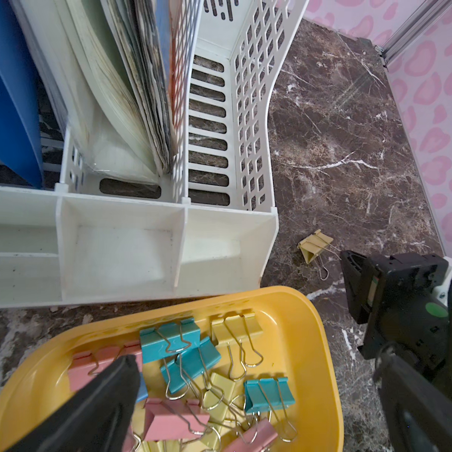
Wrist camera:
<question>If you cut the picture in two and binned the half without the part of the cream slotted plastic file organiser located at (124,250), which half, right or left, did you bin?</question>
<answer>right</answer>
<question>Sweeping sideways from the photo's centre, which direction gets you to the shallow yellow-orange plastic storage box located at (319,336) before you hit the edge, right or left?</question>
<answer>right</answer>
